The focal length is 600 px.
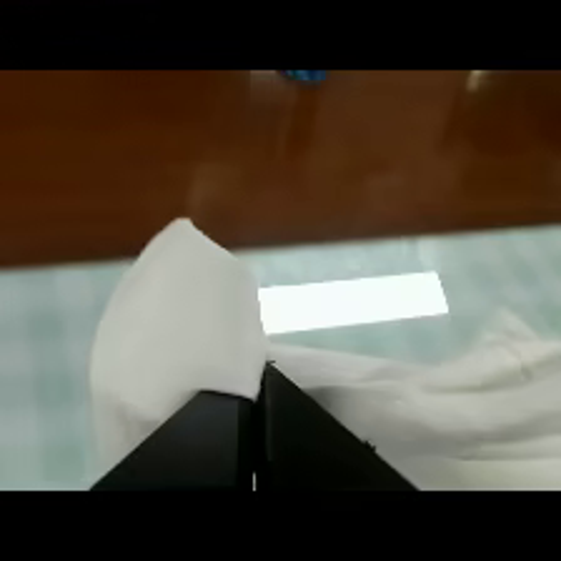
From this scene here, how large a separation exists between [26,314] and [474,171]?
0.790 meters

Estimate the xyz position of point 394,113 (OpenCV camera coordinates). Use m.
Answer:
(0.252, -0.334, 1.137)

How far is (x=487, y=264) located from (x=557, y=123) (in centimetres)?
54.1

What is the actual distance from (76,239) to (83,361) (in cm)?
18.3

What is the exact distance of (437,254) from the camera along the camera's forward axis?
89.1 centimetres

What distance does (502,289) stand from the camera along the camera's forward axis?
87.4 centimetres

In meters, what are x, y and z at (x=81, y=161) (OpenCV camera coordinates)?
(-0.259, -0.186, 0.868)

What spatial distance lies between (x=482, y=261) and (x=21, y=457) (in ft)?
2.228

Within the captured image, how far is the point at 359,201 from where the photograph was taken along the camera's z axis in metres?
0.944

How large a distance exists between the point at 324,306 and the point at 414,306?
130 millimetres

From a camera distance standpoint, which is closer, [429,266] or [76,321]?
[76,321]

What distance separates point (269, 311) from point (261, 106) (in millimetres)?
461

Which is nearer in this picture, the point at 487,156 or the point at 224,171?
the point at 224,171

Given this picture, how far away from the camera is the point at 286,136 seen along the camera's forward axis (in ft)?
3.335

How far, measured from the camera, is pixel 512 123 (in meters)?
1.211

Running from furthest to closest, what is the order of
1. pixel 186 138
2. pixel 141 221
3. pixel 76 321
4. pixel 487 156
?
pixel 487 156, pixel 186 138, pixel 141 221, pixel 76 321

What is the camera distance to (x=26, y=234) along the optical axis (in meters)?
0.756

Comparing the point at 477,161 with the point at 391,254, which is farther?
the point at 477,161

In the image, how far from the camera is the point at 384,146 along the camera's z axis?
106.0 centimetres

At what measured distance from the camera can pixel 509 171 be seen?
3.587ft

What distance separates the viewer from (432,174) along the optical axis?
1036 millimetres

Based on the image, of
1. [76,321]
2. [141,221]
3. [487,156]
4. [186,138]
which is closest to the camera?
[76,321]

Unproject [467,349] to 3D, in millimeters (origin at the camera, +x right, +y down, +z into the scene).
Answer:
(270, 78, 787)
